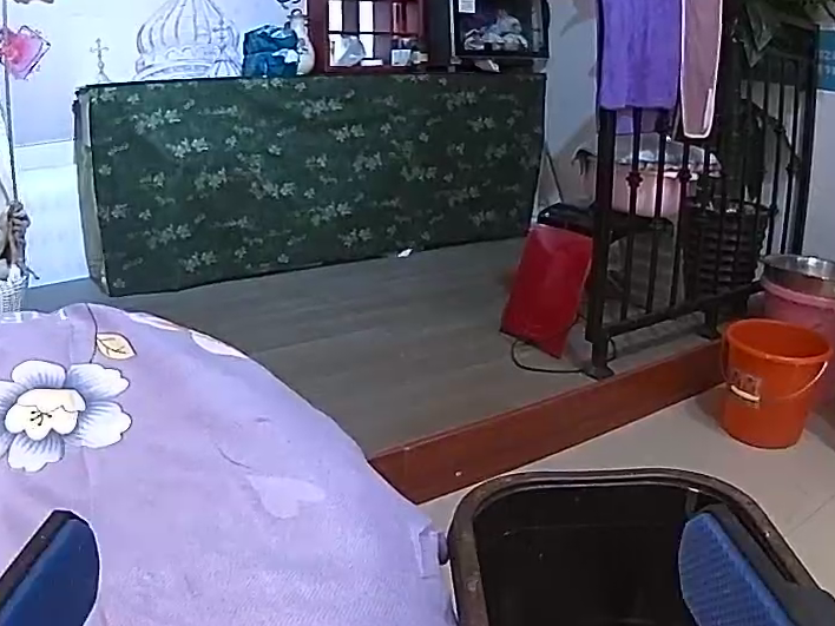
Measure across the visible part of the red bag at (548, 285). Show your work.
Real span: about 33.9 cm
Opposite edges: (532, 344), (565, 229)
Apparent span = sqrt((565 - 532)^2 + (344 - 229)^2) = 120 px
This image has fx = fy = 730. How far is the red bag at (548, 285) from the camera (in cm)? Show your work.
Depth = focal length * real span / apparent span = 730 * 33.9 / 120 = 206.2 cm
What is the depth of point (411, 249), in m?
3.062
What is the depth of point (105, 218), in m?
2.441
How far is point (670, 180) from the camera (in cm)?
183.2
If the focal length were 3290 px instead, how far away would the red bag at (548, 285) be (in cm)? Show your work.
Depth = focal length * real span / apparent span = 3290 * 33.9 / 120 = 929.4 cm
